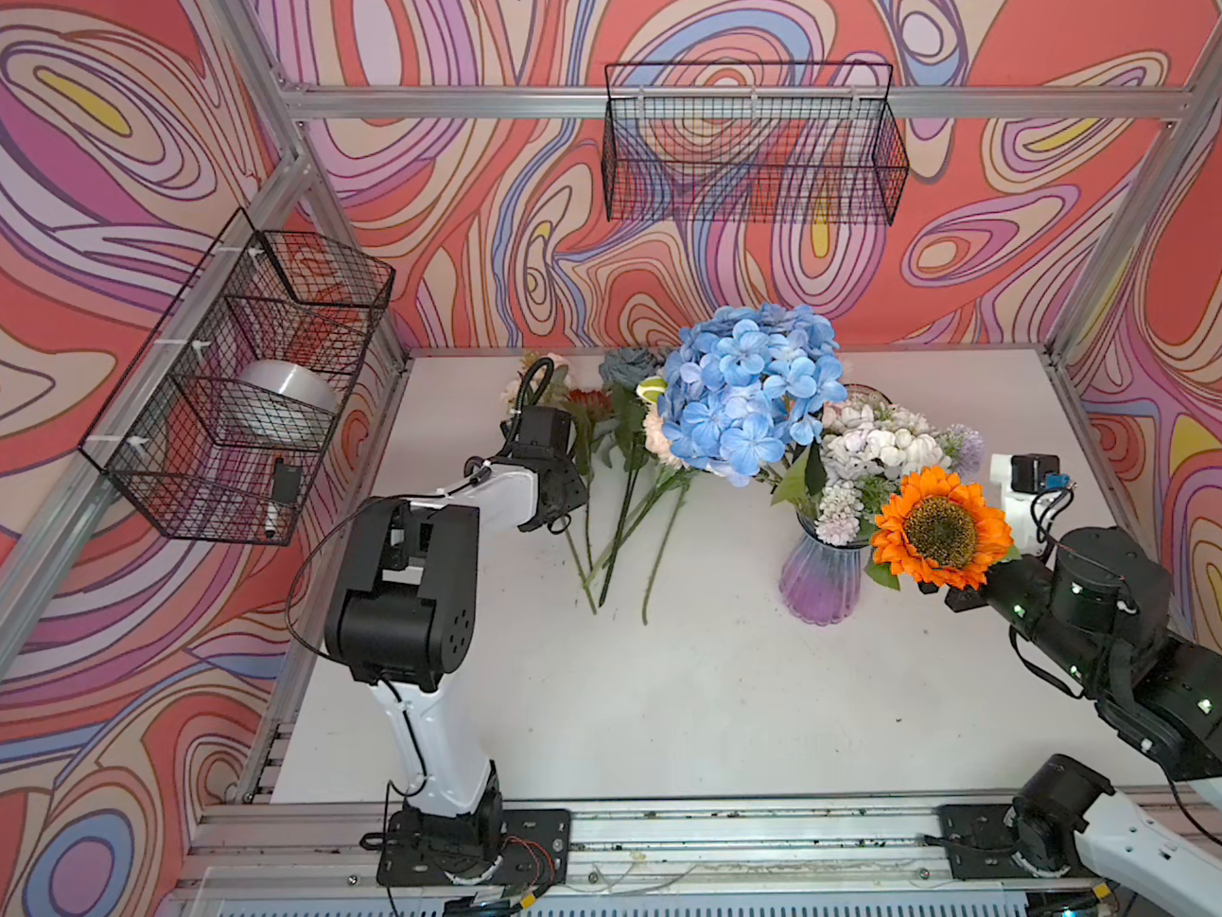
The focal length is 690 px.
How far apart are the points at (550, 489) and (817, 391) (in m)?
0.352
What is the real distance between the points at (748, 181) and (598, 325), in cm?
37.2
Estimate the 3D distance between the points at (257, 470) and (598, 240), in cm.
58.8
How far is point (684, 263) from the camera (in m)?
1.155
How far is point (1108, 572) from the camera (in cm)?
48.1
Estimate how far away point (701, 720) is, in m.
0.837
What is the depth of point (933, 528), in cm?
54.4
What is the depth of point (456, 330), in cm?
124.2
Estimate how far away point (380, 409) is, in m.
1.209
